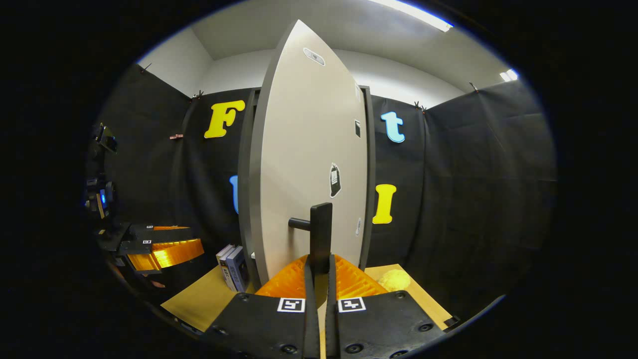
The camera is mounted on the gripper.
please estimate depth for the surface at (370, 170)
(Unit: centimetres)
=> About 37.6 centimetres.
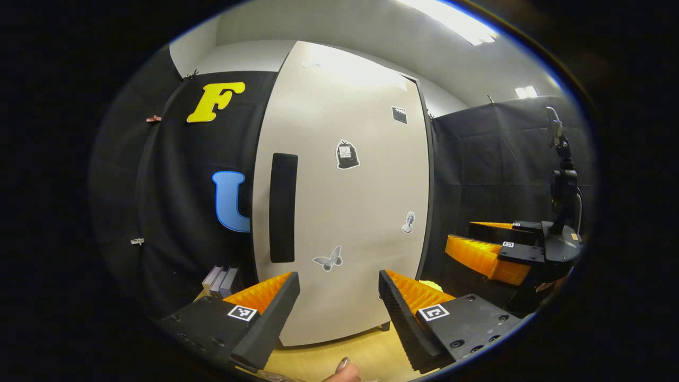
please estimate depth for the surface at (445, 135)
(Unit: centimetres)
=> About 115.9 centimetres.
